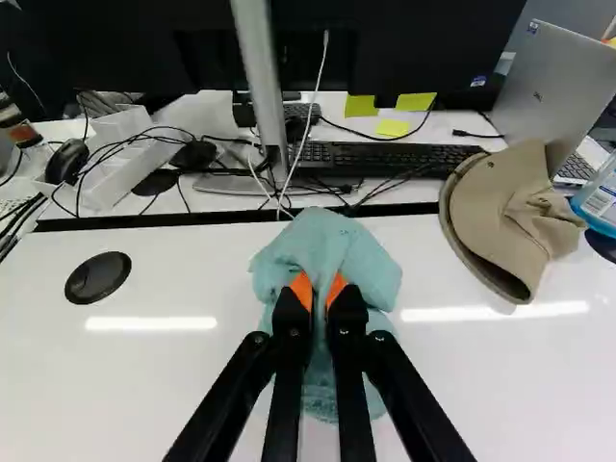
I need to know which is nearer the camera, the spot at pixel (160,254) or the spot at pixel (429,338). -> the spot at pixel (429,338)
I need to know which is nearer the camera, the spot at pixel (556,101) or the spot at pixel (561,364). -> the spot at pixel (561,364)
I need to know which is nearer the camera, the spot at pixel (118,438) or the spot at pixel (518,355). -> the spot at pixel (118,438)
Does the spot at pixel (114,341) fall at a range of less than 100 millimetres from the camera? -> no
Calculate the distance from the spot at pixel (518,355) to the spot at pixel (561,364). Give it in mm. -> 50 millimetres
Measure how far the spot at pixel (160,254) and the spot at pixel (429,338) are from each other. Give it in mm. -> 403 millimetres
